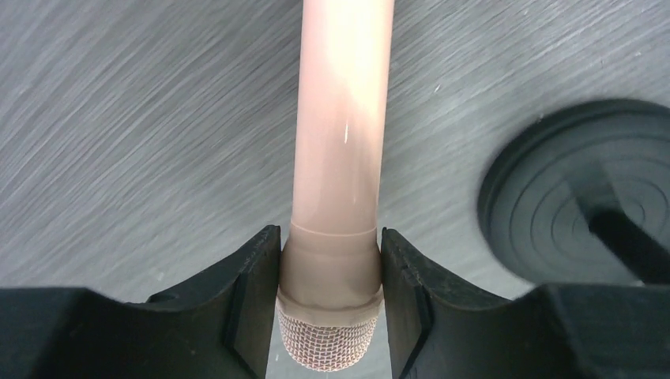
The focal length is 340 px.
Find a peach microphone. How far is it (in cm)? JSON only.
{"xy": [329, 294], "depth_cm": 12.5}
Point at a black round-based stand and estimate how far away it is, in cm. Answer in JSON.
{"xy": [573, 207], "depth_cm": 17.3}
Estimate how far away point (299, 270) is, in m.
0.128
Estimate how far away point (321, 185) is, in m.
0.125
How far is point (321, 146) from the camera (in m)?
0.123
